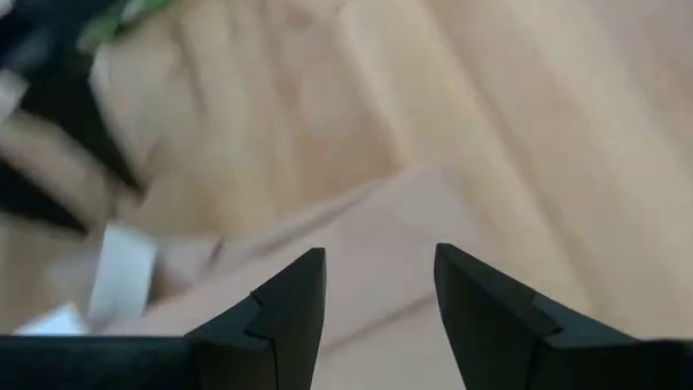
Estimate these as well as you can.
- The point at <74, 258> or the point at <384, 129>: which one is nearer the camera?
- The point at <384, 129>
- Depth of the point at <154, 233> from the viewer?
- Around 223 mm
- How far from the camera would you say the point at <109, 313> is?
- Around 205 mm
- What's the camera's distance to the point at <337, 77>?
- Around 219 mm
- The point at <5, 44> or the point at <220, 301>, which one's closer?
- The point at <5, 44>
